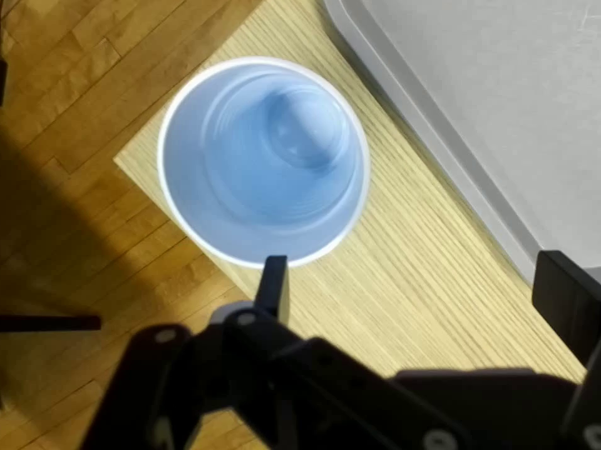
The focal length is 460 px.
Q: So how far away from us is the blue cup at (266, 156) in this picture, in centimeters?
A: Approximately 29.5 cm.
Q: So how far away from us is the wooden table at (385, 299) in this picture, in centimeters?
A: Approximately 33.6 cm.
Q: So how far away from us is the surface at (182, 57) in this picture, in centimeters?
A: Approximately 104.2 cm.
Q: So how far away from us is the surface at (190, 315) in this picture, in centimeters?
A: Approximately 127.2 cm.
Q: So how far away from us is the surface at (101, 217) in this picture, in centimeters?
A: Approximately 121.9 cm.
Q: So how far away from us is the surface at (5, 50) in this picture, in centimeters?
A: Approximately 112.0 cm.
